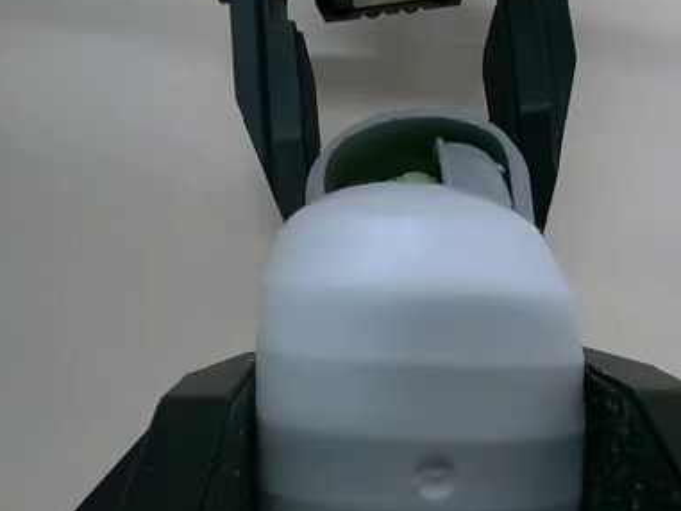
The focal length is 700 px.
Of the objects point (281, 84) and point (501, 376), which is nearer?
point (501, 376)

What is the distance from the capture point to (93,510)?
6.4 centimetres

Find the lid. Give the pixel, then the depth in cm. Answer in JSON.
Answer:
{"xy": [415, 340], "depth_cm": 7.6}

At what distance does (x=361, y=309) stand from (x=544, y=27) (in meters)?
0.101

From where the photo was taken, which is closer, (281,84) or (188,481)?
(188,481)

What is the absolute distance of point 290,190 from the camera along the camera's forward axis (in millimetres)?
147

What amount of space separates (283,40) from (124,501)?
11.6cm

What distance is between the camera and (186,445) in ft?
0.222

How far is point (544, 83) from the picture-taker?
5.87 inches

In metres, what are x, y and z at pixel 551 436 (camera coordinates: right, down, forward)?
(0.025, 0.021, 0.080)

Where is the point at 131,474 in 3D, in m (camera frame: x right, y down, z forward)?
(-0.020, 0.021, 0.066)

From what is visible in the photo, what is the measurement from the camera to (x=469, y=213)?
0.085m

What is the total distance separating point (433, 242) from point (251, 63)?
8.9 cm

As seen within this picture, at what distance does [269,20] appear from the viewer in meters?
0.156

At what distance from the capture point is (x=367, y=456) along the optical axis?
7.6 centimetres

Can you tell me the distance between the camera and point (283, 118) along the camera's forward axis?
150mm

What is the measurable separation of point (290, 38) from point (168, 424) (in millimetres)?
107
